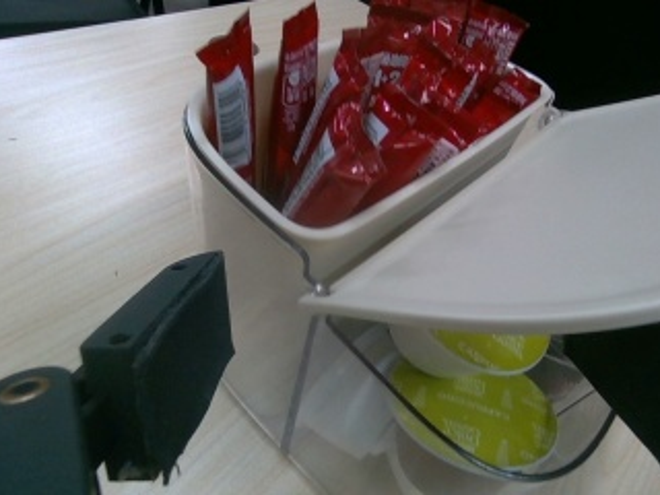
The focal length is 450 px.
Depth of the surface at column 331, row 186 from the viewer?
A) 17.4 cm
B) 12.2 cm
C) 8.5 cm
B
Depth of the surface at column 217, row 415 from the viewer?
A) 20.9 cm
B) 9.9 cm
A
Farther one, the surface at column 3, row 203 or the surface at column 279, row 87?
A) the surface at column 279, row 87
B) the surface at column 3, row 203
B
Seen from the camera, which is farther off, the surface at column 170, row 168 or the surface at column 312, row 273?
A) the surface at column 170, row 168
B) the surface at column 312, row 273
A
